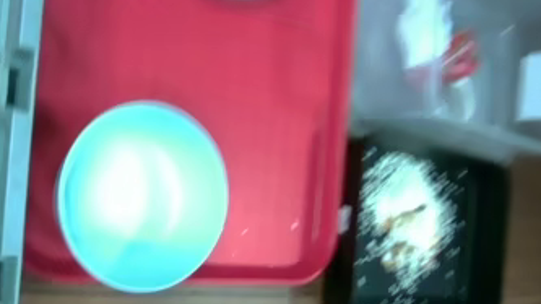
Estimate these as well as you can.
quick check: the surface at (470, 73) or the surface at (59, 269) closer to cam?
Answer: surface at (59, 269)
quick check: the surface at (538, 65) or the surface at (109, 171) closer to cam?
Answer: surface at (109, 171)
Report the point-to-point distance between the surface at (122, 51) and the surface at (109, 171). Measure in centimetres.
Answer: 8.7
